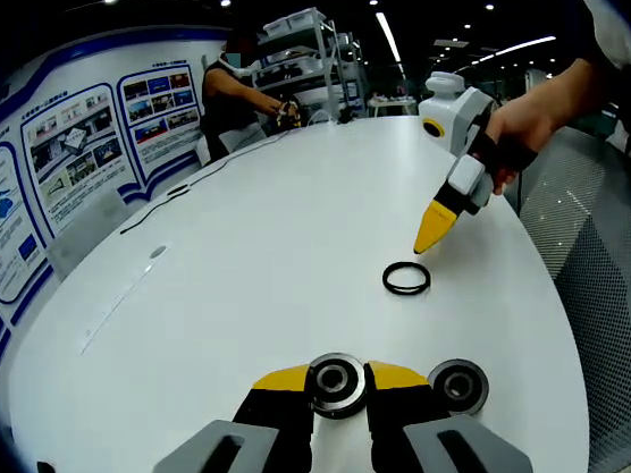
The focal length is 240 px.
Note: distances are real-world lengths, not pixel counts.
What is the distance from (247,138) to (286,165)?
0.996 m

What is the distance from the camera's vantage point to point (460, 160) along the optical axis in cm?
17.0

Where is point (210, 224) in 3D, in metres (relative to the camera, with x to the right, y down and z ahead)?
(-0.205, -0.027, 0.438)

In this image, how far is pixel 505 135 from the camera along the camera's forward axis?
166 millimetres

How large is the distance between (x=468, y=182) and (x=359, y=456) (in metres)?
0.215

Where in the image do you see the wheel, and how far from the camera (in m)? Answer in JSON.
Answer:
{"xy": [338, 385], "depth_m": 0.125}

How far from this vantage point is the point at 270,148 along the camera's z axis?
1.038 m

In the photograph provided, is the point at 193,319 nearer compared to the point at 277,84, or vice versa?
the point at 193,319

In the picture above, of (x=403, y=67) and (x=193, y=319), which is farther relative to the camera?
(x=403, y=67)

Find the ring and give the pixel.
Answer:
(406, 279)

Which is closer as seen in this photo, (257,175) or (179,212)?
(179,212)

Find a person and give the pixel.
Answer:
(233, 84)

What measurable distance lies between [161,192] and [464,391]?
2.545m

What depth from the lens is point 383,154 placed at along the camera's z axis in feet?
1.893

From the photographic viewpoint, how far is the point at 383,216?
1.043ft

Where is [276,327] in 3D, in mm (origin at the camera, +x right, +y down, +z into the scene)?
(-35, 79, 199)

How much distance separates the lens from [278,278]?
25.6cm

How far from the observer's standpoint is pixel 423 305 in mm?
181

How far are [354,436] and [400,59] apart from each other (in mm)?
6732

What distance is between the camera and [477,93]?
0.169 meters
